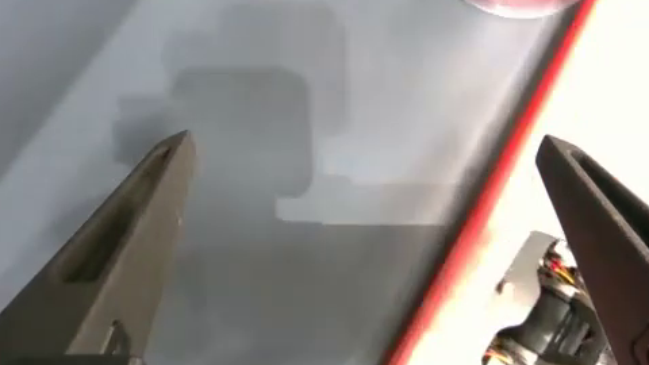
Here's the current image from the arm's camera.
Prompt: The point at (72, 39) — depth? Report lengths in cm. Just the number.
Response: 15.8

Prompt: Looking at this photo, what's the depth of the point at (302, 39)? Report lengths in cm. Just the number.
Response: 15.4

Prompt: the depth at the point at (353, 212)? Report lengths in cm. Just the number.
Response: 14.0

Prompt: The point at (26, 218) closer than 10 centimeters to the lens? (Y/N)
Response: N

